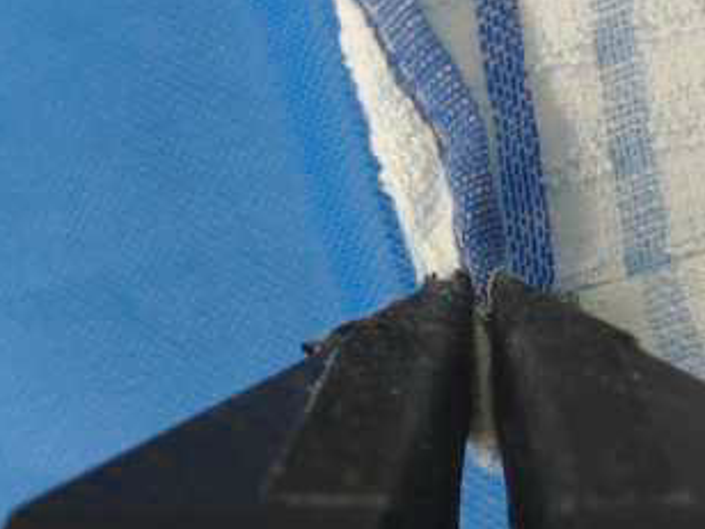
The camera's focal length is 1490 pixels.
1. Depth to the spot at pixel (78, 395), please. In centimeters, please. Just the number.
20.7
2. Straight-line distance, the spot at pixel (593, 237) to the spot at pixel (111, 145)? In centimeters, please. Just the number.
6.8
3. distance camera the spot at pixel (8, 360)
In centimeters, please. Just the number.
21.2
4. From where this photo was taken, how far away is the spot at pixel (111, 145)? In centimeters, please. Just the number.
20.5
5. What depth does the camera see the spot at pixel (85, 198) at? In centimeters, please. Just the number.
20.7
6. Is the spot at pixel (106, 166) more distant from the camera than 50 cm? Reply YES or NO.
NO
